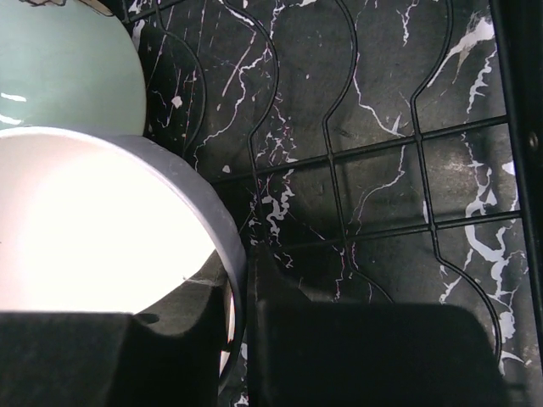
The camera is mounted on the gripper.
the spot at pixel (305,64) distance from viewpoint (inches): 7
distance camera to the spot at pixel (37,242) (inches): 6
Euclidean distance the spot at pixel (468,261) to the spot at pixel (305,64) (inches): 5
point-to-point distance the spot at pixel (365,249)–the spot at pixel (161,82) (inches): 6
